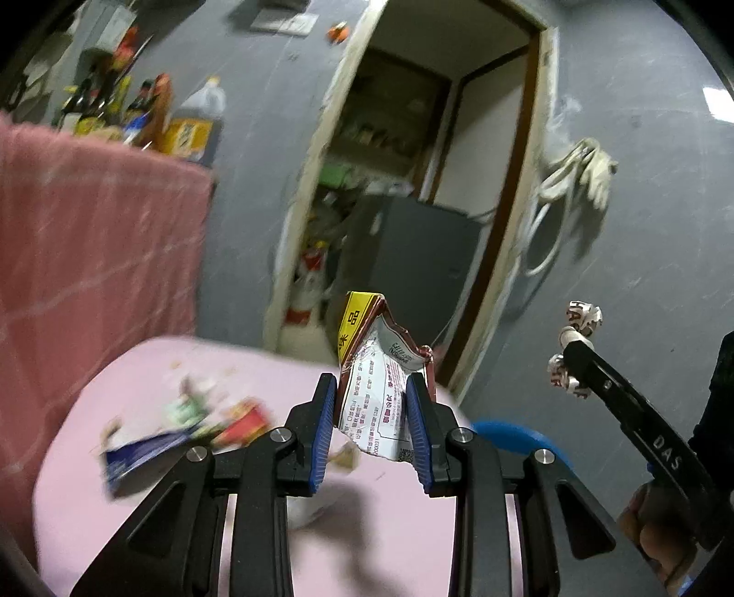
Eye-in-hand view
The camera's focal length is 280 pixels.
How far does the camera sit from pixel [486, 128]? Roughly 128.0 cm.
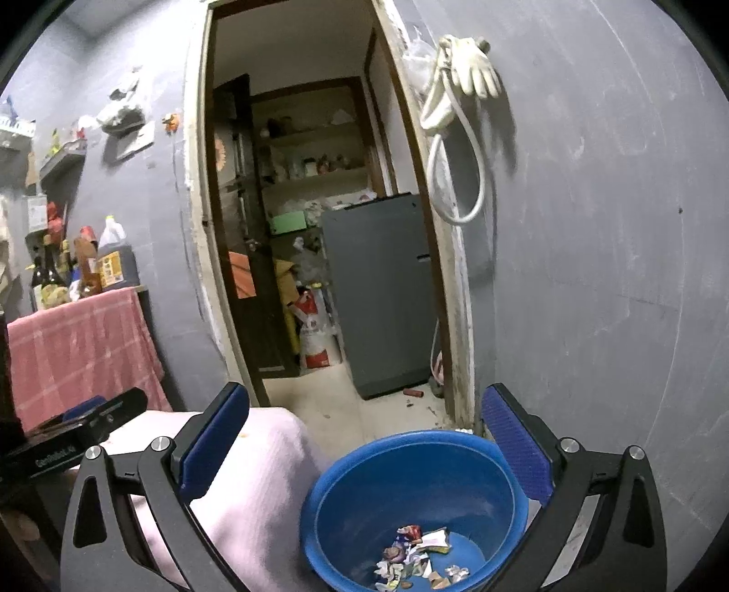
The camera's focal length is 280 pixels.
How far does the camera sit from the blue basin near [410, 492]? Roughly 38.5 cm.
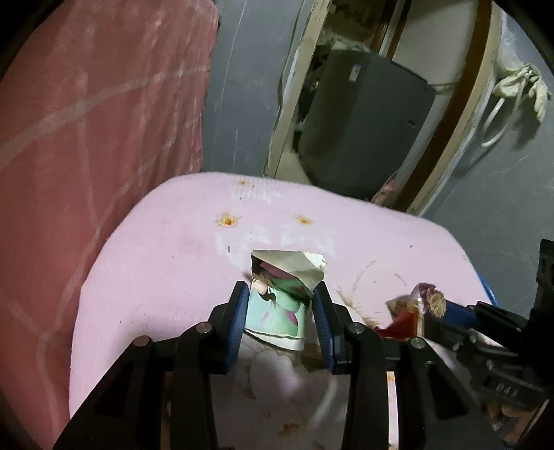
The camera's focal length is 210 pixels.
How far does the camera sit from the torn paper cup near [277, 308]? Roughly 11.7 cm.
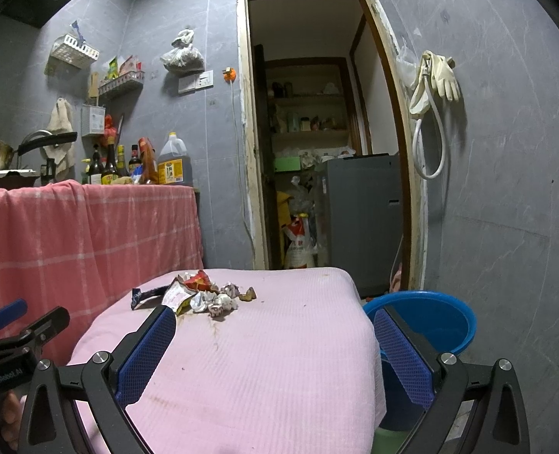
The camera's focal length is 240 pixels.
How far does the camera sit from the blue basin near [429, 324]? Roughly 46.8 cm.
